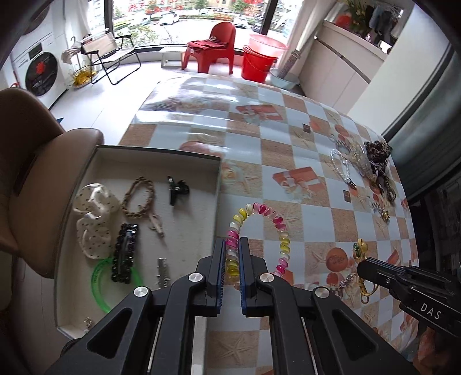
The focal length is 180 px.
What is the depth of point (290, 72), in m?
1.424
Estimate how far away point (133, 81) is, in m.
1.236
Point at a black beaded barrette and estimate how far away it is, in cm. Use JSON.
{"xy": [122, 263], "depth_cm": 17.1}
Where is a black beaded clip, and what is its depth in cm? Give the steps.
Pixel: (178, 188)
Edge pixels: (169, 190), (189, 189)
Size in the image = sqrt((189 - 169)^2 + (190 - 189)^2) = 20 px
Actual size: about 2.7 cm
Depth = focal length * actual size / size in the image = 180 * 2.7 / 20 = 24.3 cm
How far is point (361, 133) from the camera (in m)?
0.424
